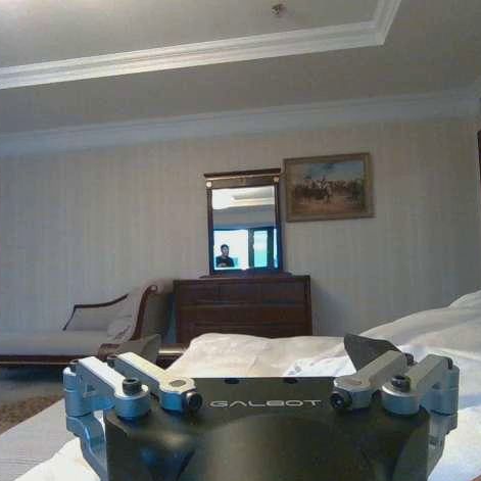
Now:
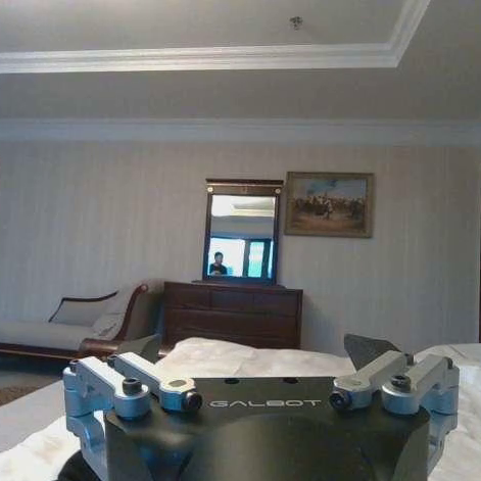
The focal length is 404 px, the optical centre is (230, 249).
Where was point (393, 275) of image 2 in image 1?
[398, 251]
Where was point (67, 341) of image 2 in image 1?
[84, 348]
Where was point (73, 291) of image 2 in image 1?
[83, 298]
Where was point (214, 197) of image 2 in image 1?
[214, 191]
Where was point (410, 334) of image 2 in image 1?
[419, 309]
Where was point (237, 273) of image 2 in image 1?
[243, 264]
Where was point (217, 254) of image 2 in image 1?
[222, 246]
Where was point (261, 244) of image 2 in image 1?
[265, 233]
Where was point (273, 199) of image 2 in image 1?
[272, 188]
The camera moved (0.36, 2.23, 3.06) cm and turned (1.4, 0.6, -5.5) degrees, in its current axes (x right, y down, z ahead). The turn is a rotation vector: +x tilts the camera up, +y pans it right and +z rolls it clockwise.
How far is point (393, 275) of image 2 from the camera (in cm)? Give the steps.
In image 1: (398, 251)
Lens distortion: small
With the camera's turn undone = (398, 251) rotated by (-1.4, -0.6, 5.5) degrees = (392, 277)
Disparity in y = 277 - 275 = 2 px, too small to triangulate
Estimated depth ≈ 358.9 cm
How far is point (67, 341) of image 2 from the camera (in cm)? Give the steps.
In image 1: (84, 348)
Lens distortion: small
With the camera's turn undone = (84, 348) rotated by (-1.4, -0.6, 5.5) degrees = (69, 344)
Disparity in y = 344 - 341 = 3 px, too small to triangulate
Estimated depth ≈ 323.6 cm
